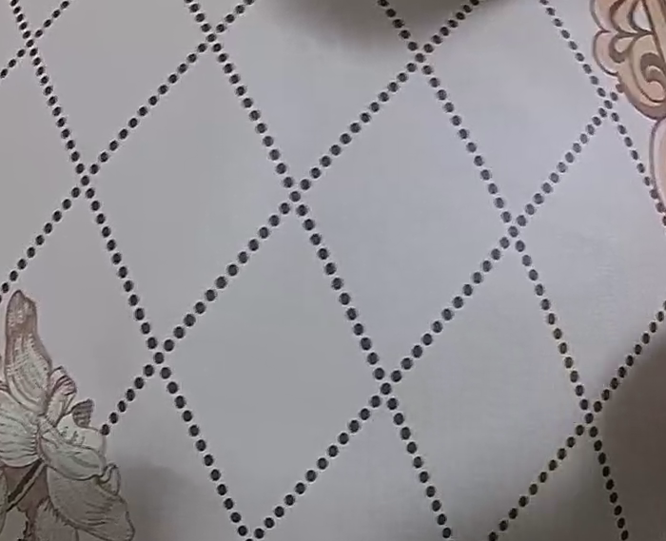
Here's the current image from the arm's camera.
Guess how far the spot at pixel <391, 240> is from the lens. [millimeters]
174 millimeters.
is the spot at pixel <411, 50> further away than 100 millimeters from cam
Return a boolean.
True
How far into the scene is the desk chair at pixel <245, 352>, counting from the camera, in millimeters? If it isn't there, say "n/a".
n/a
Find the patterned counter. Give the pixel, then the depth in millimeters. If it isn't there, say "n/a".
<254, 214>, 174 millimeters
